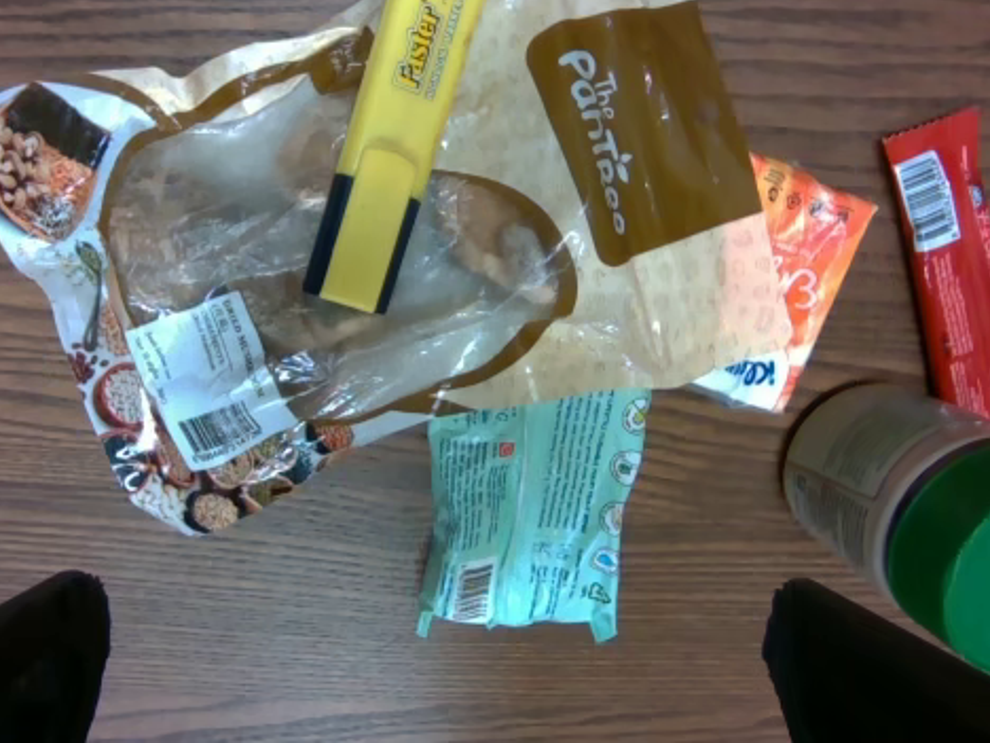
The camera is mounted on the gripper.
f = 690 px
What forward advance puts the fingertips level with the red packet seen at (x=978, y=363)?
0.155 metres
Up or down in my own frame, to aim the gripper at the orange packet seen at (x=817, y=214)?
Up
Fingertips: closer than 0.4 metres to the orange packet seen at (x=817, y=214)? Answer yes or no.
Yes
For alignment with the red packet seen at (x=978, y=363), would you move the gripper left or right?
Right
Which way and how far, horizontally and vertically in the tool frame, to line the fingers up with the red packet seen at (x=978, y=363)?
Right: 0.195 metres, down: 0.033 metres
